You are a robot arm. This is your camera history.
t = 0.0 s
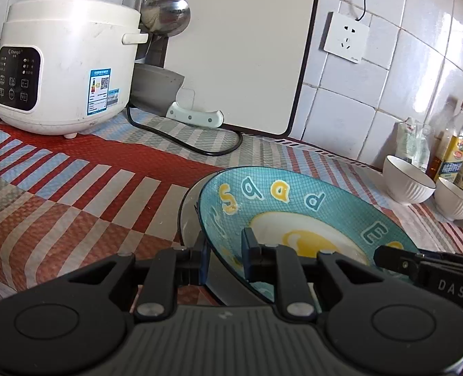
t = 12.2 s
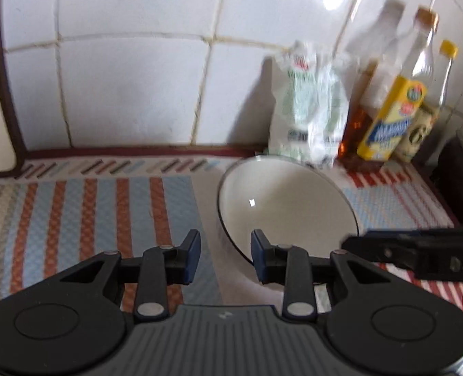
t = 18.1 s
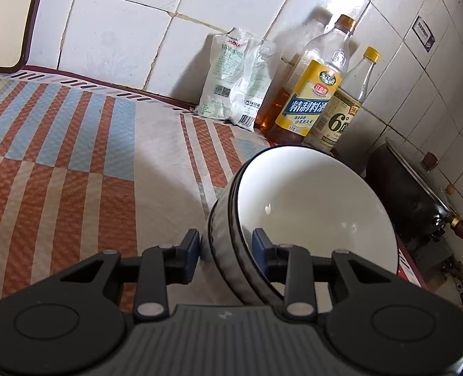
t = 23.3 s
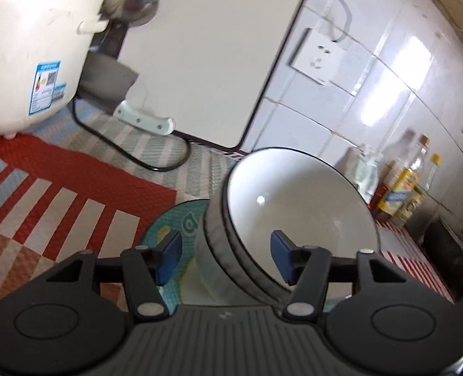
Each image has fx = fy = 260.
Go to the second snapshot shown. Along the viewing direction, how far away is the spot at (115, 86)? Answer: 224 mm.
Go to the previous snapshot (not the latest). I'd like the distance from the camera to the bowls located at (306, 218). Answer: 187 mm.
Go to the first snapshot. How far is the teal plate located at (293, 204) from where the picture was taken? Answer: 247 mm.
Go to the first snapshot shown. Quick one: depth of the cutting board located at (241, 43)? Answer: 423 mm.
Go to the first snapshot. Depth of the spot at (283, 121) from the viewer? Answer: 480 mm.
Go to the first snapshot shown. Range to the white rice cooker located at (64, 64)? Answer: 246 mm.
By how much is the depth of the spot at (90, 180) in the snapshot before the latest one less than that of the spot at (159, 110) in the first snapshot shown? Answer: 277 mm.
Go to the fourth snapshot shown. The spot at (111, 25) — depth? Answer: 337 mm.
